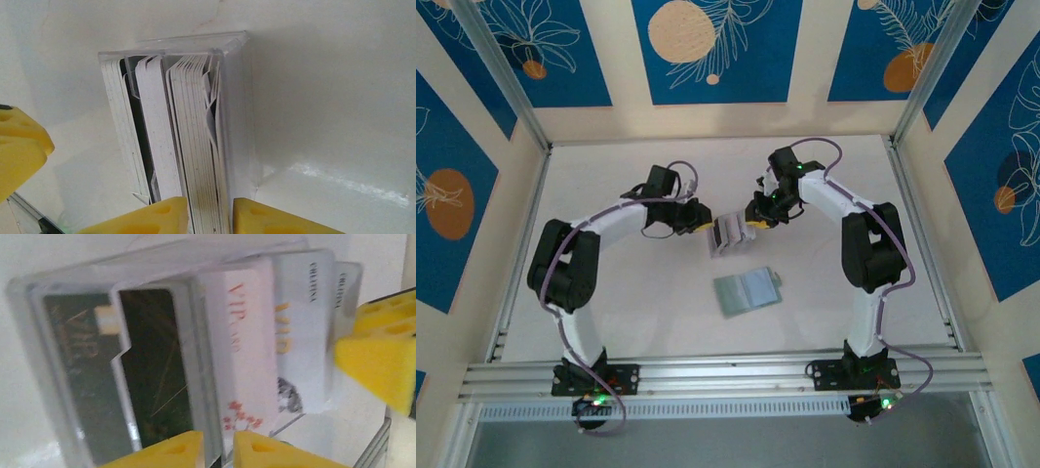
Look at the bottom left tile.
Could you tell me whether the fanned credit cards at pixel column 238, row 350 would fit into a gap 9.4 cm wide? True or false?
False
